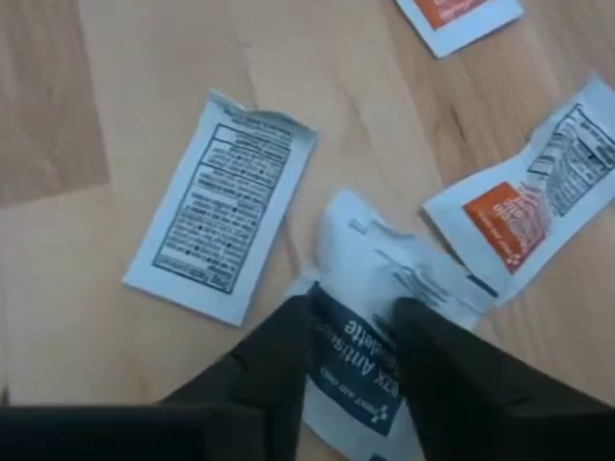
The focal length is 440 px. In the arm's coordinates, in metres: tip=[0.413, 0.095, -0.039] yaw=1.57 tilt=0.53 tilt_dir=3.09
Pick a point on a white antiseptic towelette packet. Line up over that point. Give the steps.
White antiseptic towelette packet: at (452, 19)
Where the gripper would land: (352, 313)
Gap right in the image ≈ 0.017 m
Gap up in the image ≈ 0.058 m
Image right, in the arm's axes = (cos(yaw), sin(yaw)) = (cos(1.57), sin(1.57)) = (0.001, 1.000)
Image up, in the arm's axes = (-sin(yaw), cos(yaw)) = (-1.000, 0.001)
Move = gap right × image right + gap up × image up = 0.017 × (0.001, 1.000) + 0.058 × (-1.000, 0.001) = (-0.058, 0.017) m
Goal = tip + move = (0.413, 0.095) + (-0.058, 0.017) = (0.355, 0.112) m
Length of the move = √((-0.058)² + 0.017²) = 0.060 m
Lined up before the move (within 0.02 m)? 0.060 ≥ 0.02, so no
